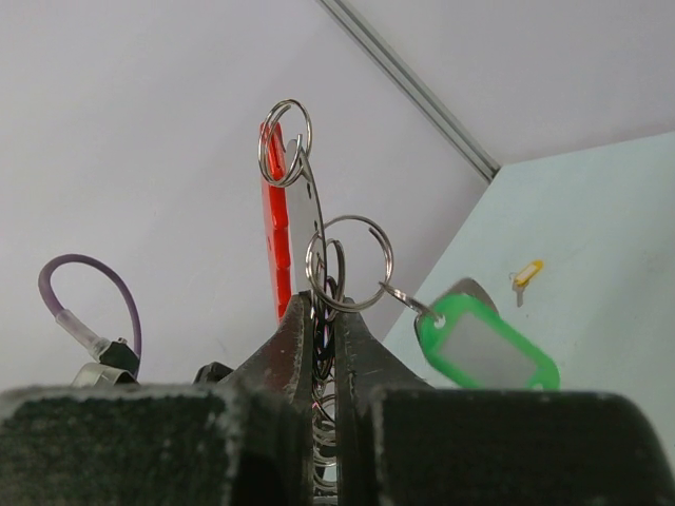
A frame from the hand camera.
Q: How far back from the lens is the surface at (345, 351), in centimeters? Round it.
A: 10 centimeters
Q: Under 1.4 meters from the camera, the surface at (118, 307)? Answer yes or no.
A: yes
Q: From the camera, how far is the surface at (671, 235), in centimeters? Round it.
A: 52 centimeters
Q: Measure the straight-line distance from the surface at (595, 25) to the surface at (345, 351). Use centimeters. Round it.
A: 66 centimeters
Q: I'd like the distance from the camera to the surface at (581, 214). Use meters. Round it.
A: 0.65 meters
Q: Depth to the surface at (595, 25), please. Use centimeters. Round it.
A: 58 centimeters
